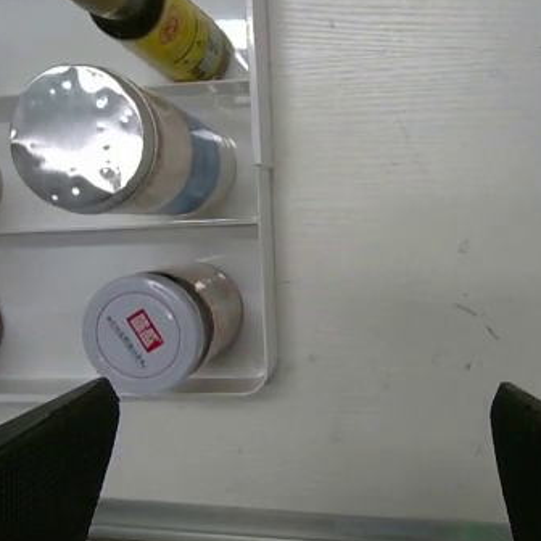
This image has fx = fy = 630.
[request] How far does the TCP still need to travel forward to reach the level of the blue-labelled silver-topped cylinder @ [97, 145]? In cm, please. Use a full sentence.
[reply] In the gripper's forward direction, the gap from the tips to the blue-labelled silver-topped cylinder @ [97, 145] measures 13 centimetres.
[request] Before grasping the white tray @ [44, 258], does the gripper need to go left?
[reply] Yes
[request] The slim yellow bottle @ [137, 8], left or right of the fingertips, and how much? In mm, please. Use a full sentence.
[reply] Measured sideways from the fingers, the position of the slim yellow bottle @ [137, 8] is 77 millimetres to the left.
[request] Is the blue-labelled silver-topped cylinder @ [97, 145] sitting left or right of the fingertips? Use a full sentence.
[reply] To reach the blue-labelled silver-topped cylinder @ [97, 145], the hand has to go left.
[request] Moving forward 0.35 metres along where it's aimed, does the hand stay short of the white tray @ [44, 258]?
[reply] No
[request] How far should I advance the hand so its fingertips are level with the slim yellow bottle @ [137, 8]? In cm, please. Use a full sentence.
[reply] The slim yellow bottle @ [137, 8] lies ahead of the gripper tips, along the gripper axis, by 19 centimetres.
